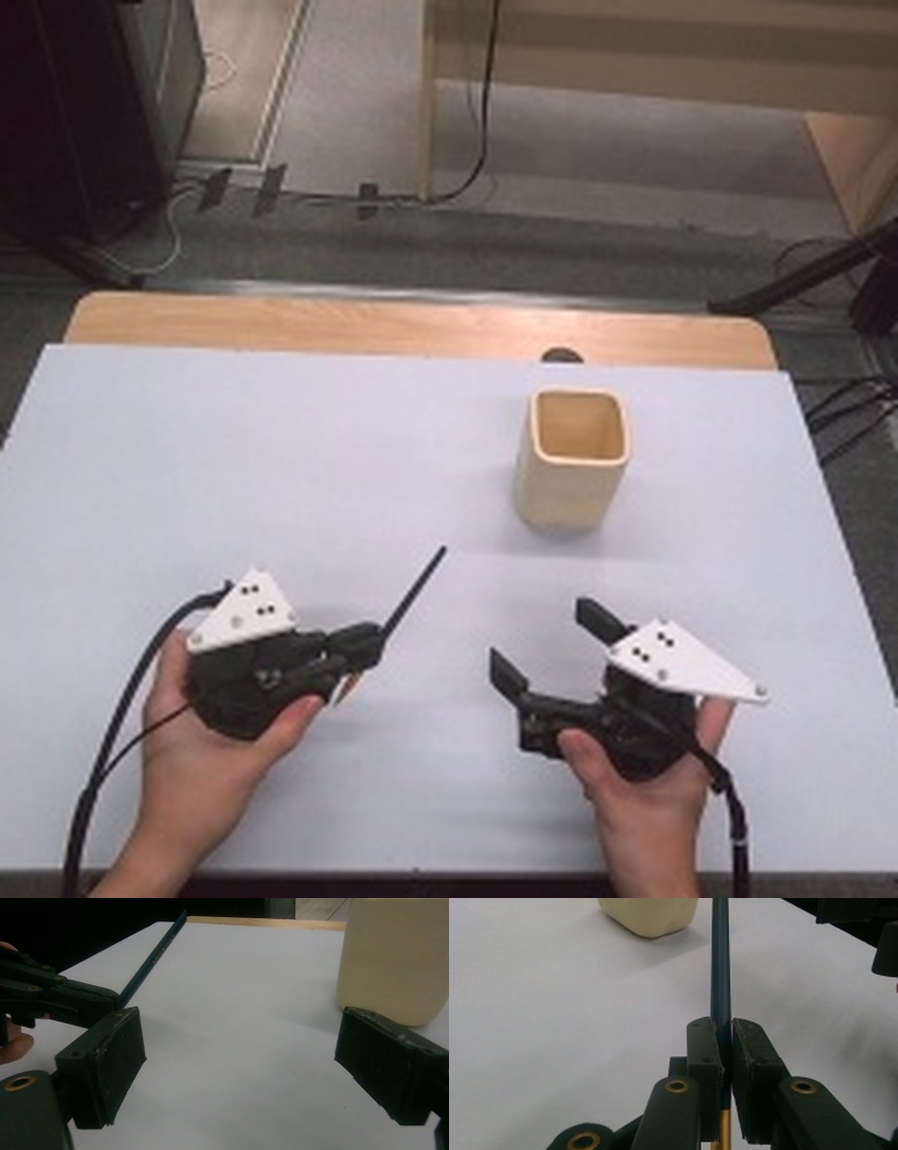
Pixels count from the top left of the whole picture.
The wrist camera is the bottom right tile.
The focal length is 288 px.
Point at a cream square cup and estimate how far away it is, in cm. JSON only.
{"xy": [652, 903], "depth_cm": 25.7}
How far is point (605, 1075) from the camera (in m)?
0.179
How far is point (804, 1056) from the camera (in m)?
0.235
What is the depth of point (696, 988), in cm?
25.9
